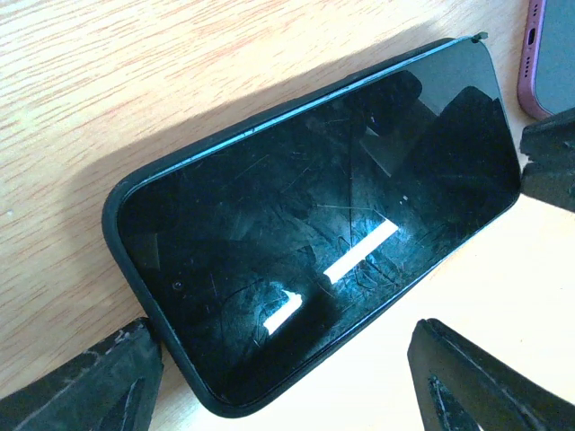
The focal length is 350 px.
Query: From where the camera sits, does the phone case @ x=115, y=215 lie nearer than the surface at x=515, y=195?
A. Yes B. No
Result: A. Yes
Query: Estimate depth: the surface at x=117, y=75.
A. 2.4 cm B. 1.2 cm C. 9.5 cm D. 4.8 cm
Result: C. 9.5 cm
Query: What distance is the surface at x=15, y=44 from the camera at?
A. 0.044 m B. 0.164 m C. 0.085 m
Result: C. 0.085 m
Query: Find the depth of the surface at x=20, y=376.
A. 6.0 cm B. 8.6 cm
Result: B. 8.6 cm
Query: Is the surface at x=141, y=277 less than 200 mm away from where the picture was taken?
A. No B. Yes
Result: B. Yes
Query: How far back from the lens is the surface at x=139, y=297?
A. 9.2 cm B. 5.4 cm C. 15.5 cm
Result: A. 9.2 cm
